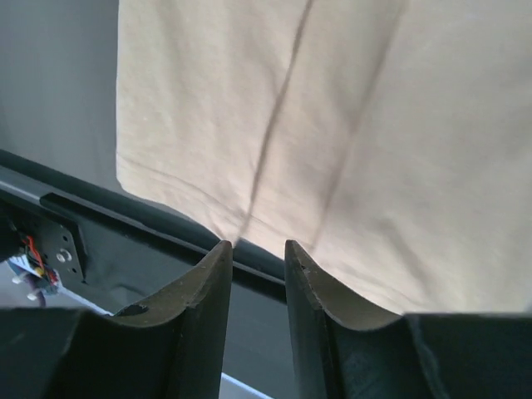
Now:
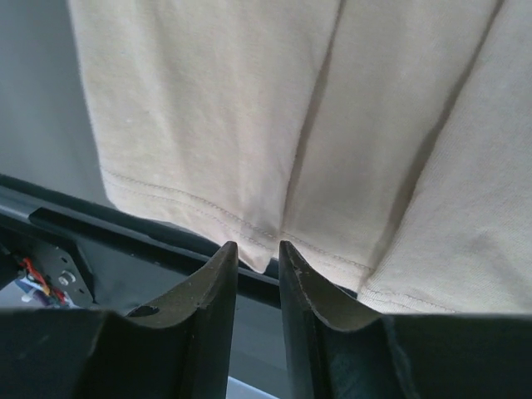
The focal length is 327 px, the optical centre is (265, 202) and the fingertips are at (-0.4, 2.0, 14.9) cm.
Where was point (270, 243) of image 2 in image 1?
[240, 222]
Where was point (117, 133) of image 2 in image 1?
[134, 127]
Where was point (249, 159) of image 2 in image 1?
[229, 155]
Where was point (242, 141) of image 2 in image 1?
[225, 141]
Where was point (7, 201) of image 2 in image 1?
[23, 186]
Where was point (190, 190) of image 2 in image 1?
[184, 177]
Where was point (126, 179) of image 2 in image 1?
[135, 164]
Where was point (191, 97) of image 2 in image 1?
[192, 105]
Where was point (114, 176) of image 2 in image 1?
[126, 161]
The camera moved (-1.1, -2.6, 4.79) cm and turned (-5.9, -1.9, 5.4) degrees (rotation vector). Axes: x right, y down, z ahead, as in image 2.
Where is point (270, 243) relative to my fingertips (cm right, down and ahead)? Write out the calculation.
Match in image 1: (240, 222)
Lens distortion: small
With the camera's turn undone = (240, 222) rotated by (5.9, 1.9, -5.4) degrees = (251, 190)
Shift in y = 190 - 243 = -53 px
Pixels from centre = 190 - 202 = -12 px
Depth = (focal length · move down - pixels from centre · move ahead) / shift = (327 · (-2.6) - (-12) · 4.79) / (-53) = (-850.2 - (-57.48)) / (-53) = -792.72 / (-53) = 15.0 cm
Right of the camera = (x - centre x) · depth / focal length = (270 - 265) · 15.0 / 327 = 0.2 cm
Down from the camera = (y - centre y) · depth / focal length = (243 - 202) · 15.0 / 327 = 1.9 cm
Offset = (right, down, depth) - fingertips = (0.2, 1.9, 15.0) - (-0.4, 2.0, 14.9) = (0.6, -0.1, 0.1) cm
Would closing now pinch that exact spot? yes
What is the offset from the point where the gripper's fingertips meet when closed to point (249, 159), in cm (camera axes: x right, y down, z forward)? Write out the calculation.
Match in image 1: (229, 155)
Lens distortion: small
With the camera's turn undone = (229, 155) rotated by (5.9, 1.9, -5.4) degrees = (233, 123)
Shift in y = 123 - 159 = -36 px
Pixels from centre = 123 - 202 = -79 px
Depth = (focal length · move down - pixels from centre · move ahead) / shift = (327 · (-2.6) - (-79) · 4.79) / (-36) = (-850.2 - (-378.41)) / (-36) = -471.79 / (-36) = 13.1 cm
Right of the camera = (x - centre x) · depth / focal length = (249 - 265) · 13.1 / 327 = -0.6 cm
Down from the camera = (y - centre y) · depth / focal length = (159 - 202) · 13.1 / 327 = -1.7 cm
Offset = (right, down, depth) - fingertips = (-0.6, -1.7, 13.1) - (-0.4, 2.0, 14.9) = (-0.2, -3.7, -1.8) cm
Would closing now pinch that exact spot? no
